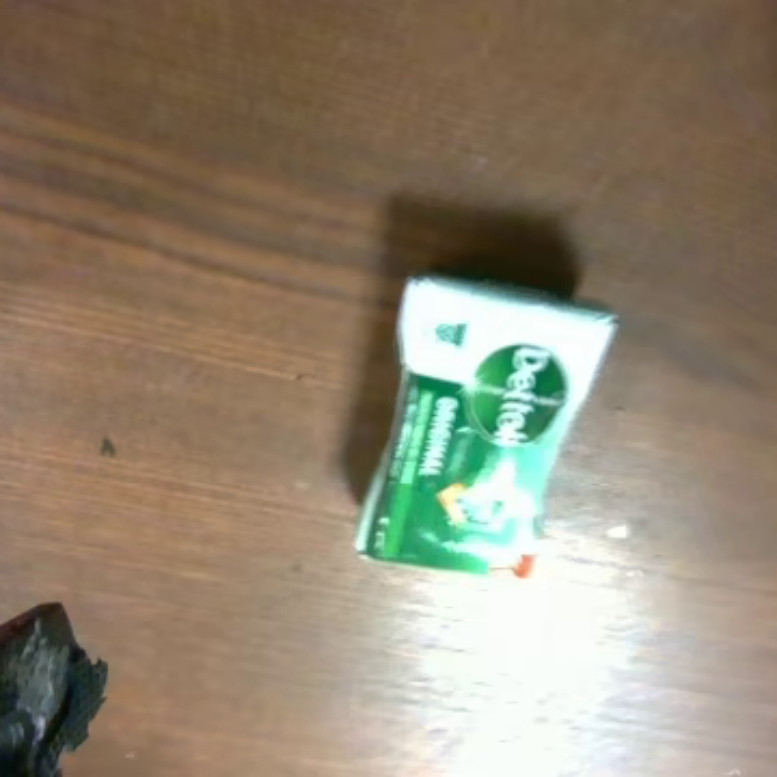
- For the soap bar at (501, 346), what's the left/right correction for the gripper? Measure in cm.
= right by 2.3
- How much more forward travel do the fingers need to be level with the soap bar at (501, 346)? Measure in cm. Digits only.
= 10.1
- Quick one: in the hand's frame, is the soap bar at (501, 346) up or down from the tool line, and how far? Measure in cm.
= up by 0.4
